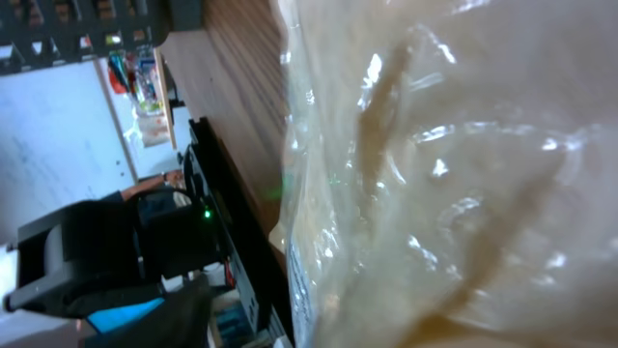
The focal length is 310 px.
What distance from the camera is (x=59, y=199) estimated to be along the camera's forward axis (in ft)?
7.48

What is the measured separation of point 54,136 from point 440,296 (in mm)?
2666

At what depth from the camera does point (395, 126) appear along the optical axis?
104mm

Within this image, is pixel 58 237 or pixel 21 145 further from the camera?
pixel 21 145

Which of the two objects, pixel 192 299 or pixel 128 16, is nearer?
pixel 192 299

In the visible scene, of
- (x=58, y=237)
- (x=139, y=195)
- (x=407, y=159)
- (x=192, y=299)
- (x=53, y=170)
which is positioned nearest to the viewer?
(x=192, y=299)

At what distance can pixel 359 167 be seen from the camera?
12.2 cm

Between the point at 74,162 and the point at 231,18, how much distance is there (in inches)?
100.83

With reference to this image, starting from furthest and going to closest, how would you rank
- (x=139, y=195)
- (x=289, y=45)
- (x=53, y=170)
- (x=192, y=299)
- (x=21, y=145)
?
(x=53, y=170)
(x=21, y=145)
(x=139, y=195)
(x=289, y=45)
(x=192, y=299)

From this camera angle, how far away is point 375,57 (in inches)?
4.04

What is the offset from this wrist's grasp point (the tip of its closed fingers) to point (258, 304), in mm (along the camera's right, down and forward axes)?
(-35, 63, 138)

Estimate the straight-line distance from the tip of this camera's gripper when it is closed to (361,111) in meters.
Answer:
0.06

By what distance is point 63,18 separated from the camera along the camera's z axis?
0.22 m

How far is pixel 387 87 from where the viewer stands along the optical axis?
0.336 ft

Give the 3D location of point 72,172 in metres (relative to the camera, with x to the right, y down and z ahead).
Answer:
(-1.682, -0.006, 2.238)

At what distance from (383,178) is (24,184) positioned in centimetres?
284.0

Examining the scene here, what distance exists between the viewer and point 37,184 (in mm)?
2179

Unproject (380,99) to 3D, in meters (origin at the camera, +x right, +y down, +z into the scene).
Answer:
(0.026, -0.025, 0.106)

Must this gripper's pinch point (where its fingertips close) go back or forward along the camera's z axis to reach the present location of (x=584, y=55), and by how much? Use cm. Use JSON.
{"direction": "back", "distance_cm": 3.8}

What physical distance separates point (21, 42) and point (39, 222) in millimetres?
133

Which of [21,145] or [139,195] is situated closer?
[139,195]

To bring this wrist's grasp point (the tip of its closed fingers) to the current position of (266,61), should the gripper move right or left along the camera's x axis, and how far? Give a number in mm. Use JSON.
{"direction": "left", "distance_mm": 22}

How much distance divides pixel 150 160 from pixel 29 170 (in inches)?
29.66

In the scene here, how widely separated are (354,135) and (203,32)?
0.787 ft

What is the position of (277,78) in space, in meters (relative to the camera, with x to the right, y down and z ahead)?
(-0.016, -0.052, 0.174)

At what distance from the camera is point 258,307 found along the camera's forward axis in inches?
9.21

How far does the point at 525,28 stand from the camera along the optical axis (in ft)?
0.21
